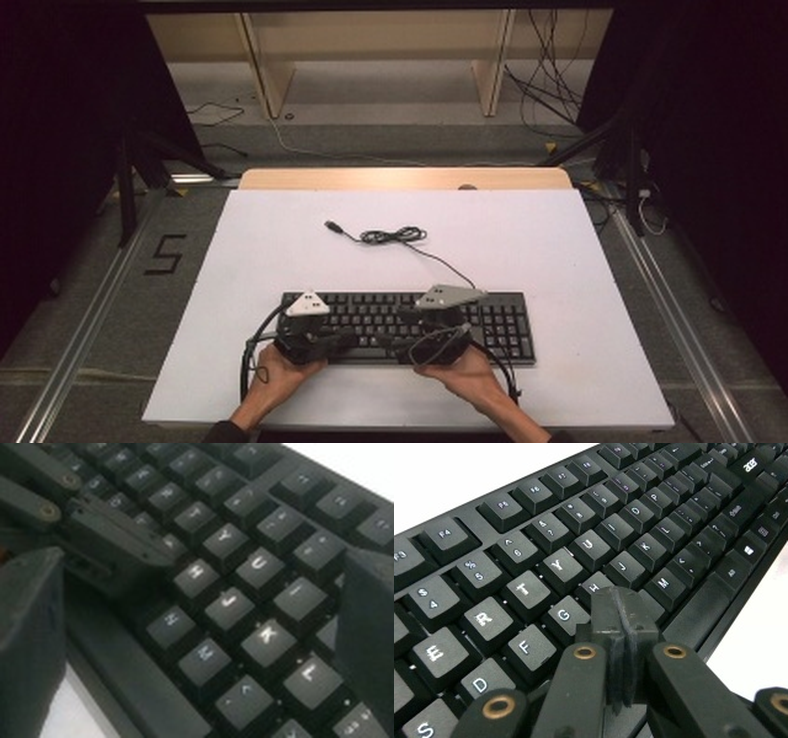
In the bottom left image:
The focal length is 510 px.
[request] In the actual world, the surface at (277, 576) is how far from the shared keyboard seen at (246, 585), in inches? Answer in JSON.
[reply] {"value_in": 0.4}
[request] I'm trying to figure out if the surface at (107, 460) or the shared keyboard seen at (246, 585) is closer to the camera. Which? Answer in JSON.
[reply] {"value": "shared keyboard seen at (246, 585)"}
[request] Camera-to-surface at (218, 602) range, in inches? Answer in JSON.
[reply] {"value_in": 7.1}
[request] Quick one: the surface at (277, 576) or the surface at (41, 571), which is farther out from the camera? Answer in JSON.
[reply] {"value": "surface at (277, 576)"}
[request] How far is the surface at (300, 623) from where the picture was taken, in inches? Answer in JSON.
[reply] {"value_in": 6.7}
